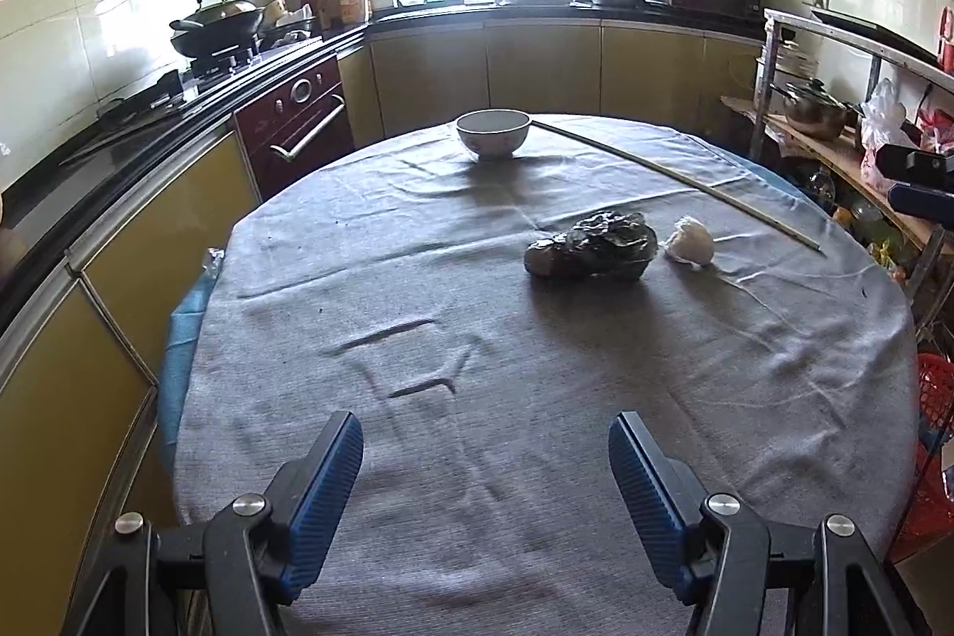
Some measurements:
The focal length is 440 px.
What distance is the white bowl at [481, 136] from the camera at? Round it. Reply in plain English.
Measured from the camera, the white bowl at [481, 136] is 0.59 metres away.
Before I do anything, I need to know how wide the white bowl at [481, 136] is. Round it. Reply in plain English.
The estimated width of the white bowl at [481, 136] is 0.10 metres.
